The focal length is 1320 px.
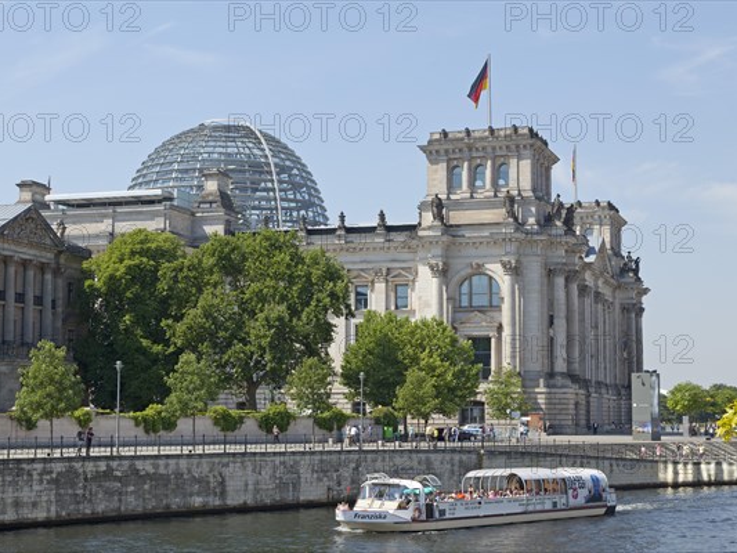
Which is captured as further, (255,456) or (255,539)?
(255,456)

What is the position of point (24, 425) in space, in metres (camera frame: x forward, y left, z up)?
(79.05, 20.70, -8.94)

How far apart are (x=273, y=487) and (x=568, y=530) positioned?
17.6 meters

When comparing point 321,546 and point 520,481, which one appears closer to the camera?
point 321,546

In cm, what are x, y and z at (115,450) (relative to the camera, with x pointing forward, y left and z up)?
(7582, 1459, -1001)

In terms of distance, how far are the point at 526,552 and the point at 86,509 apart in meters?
22.7

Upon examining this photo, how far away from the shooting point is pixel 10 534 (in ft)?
204

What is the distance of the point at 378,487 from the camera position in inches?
2899

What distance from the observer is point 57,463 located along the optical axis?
66.8 meters

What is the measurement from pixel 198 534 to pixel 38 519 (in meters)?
8.11

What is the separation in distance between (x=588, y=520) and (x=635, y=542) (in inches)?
522

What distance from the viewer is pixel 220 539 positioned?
6244 cm

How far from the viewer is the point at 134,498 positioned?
230 feet

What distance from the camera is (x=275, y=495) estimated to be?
78105 millimetres

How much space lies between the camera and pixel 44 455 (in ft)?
226

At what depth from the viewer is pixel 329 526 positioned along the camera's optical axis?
70868 mm

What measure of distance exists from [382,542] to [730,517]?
23.0 m

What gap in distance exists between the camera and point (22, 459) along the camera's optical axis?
64.9 metres

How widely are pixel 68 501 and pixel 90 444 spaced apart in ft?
24.5

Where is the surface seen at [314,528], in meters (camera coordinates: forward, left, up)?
(69.05, 2.83, -13.24)

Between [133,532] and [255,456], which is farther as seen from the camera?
[255,456]
